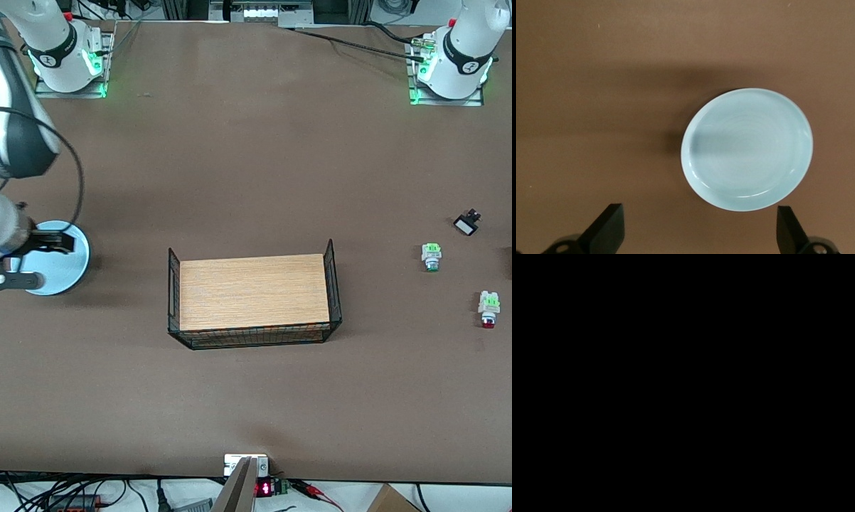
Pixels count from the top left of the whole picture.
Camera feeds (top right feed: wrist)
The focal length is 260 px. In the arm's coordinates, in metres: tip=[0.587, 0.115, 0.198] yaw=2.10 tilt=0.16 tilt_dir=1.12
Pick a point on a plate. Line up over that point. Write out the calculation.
Plate: at (747, 149)
Going straight down, the gripper lands at: (697, 125)
Offset right in the picture ≈ 0.070 m
Offset up in the picture ≈ -0.040 m
Picture right, in the arm's axes = (cos(yaw), sin(yaw)) = (cos(2.10), sin(2.10)) = (-0.505, 0.863)
Picture up, in the arm's axes = (-sin(yaw), cos(yaw)) = (-0.863, -0.505)
Move = offset right × picture right + offset up × picture up = 0.070 × (-0.505, 0.863) + (-0.040) × (-0.863, -0.505) = (-0.001, 0.081) m
Target = tip + move = (0.587, 0.115) + (-0.001, 0.081) = (0.586, 0.196) m
Length of the move = √((-0.001)² + 0.081²) = 0.081 m
Lined up already (within 0.02 m)? 0.081 ≥ 0.02, so no
